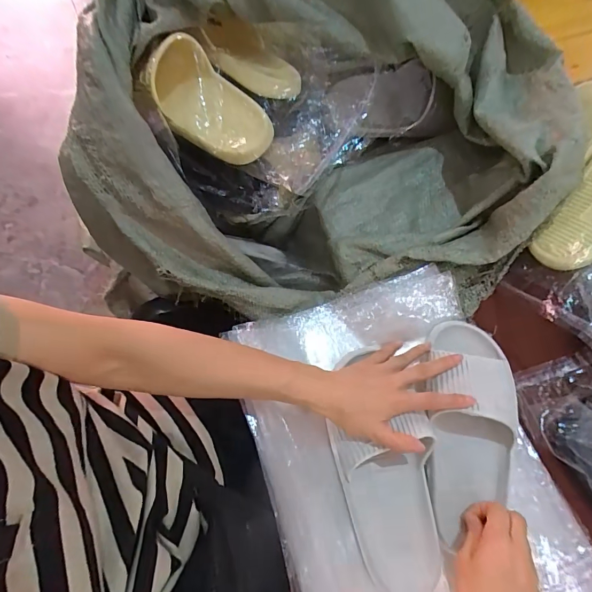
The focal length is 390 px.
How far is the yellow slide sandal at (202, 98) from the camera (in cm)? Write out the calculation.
Edges: (153, 51), (258, 159)
Real span ≈ 18.6 cm
Apparent span = √((258 - 153)² + (159 - 51)²) = 151 px
Distance from the camera = focal length × real span / apparent span = 390 × 18.6 / 151 = 48.0 cm
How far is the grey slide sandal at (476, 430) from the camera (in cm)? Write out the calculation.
Edges: (457, 320), (451, 554)
Real span ≈ 27.4 cm
Apparent span = √((457 - 451)² + (554 - 320)²) = 234 px
Distance from the camera = focal length × real span / apparent span = 390 × 27.4 / 234 = 45.7 cm
